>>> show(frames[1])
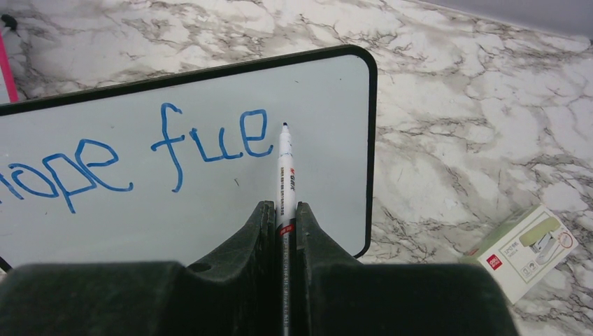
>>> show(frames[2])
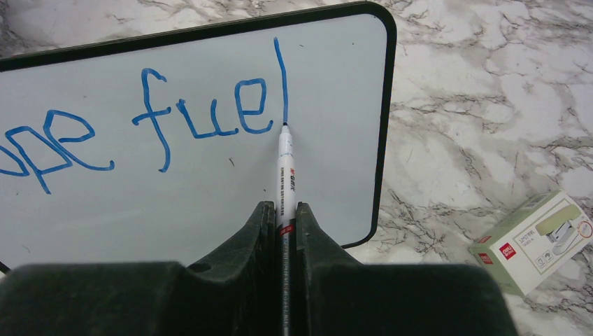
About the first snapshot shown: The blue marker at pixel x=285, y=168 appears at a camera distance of 15.7 centimeters.
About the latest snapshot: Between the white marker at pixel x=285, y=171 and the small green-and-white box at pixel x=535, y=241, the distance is 28.9 centimeters.
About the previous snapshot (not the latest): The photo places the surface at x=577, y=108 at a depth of 42.8 centimeters.
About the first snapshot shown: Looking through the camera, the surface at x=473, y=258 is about 31.8 centimeters away.
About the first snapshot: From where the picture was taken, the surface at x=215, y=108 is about 19.4 centimeters away.
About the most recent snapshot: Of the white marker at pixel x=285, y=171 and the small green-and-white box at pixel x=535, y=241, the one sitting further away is the small green-and-white box.
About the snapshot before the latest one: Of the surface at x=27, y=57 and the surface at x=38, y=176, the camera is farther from the surface at x=27, y=57.
